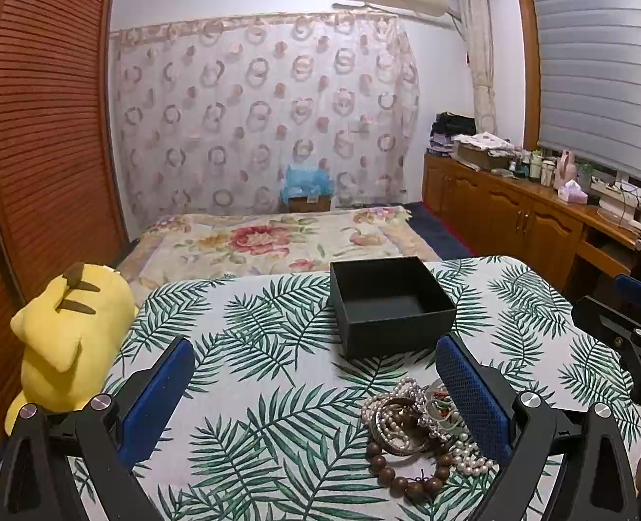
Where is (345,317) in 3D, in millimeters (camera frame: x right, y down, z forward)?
(26, 59, 309)

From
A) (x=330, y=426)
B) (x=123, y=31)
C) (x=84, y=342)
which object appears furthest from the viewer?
(x=123, y=31)

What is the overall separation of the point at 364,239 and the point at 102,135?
1238mm

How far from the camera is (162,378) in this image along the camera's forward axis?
82 millimetres

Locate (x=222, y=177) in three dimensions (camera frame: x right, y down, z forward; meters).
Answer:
(-0.715, -0.598, 2.047)

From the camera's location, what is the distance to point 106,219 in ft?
3.330

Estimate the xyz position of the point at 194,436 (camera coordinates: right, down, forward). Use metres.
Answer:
(-0.116, 0.165, 0.227)

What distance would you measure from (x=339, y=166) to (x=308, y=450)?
2147 millimetres

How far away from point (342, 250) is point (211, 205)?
1.328 meters

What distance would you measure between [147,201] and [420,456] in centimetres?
235.4

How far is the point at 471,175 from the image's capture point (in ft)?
5.648

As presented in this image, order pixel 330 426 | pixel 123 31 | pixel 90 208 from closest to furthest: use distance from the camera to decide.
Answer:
pixel 330 426
pixel 90 208
pixel 123 31

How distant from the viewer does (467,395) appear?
0.273 ft

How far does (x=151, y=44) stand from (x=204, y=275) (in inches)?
72.26

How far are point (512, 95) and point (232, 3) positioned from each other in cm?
210.6

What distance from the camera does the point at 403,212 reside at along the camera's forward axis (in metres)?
1.563

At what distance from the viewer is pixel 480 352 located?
12.41 inches

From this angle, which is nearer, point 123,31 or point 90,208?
point 90,208

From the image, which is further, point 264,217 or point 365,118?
point 365,118

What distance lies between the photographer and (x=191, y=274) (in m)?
1.003

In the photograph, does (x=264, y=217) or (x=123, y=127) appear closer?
(x=264, y=217)

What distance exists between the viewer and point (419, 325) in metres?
0.307

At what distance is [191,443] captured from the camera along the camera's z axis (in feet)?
0.720
